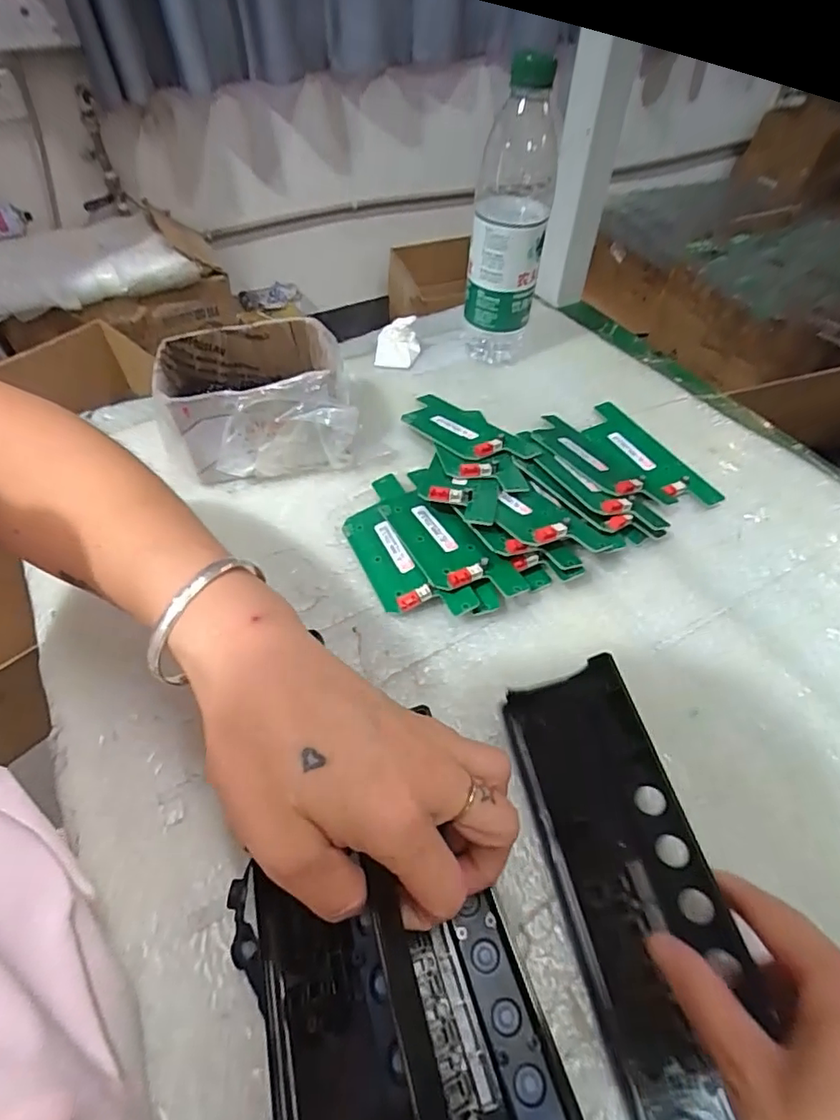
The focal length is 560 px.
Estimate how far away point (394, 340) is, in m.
0.519
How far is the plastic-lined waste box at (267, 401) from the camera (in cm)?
43.8
